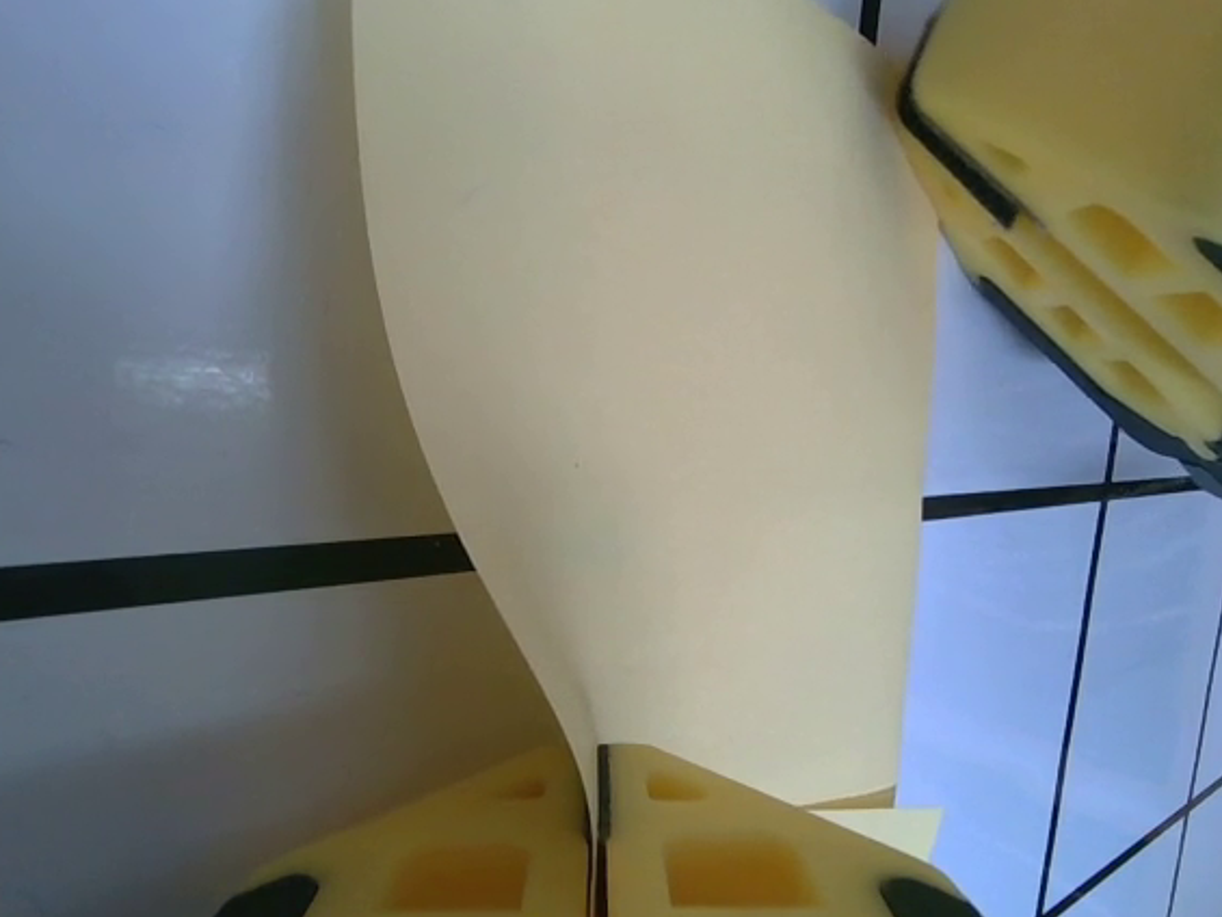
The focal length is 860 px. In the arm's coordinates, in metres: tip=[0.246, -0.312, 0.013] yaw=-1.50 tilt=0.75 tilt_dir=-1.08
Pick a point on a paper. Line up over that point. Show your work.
Paper: pixel (656, 230)
Going straight down, the gripper lands at: (574, 768)
Error right in the image ≈ 0.010 m
Error up in the image ≈ 0.059 m
Image right, in the arm's axes = (cos(yaw), sin(yaw)) = (cos(-1.50), sin(-1.50)) = (0.071, -0.997)
Image up, in the arm's axes = (-sin(yaw), cos(yaw)) = (0.997, 0.071)
Move = error right · image right + error up · image up = 0.010 · (0.071, -0.997) + 0.059 · (0.997, 0.071) = (0.060, -0.006) m
Goal = tip + move = (0.246, -0.312) + (0.060, -0.006) = (0.306, -0.318) m
Length of the move = √(0.060² + (-0.006)²) = 0.060 m
Lined up to begin with (within 0.02 m)? 0.060 ≥ 0.02, so no
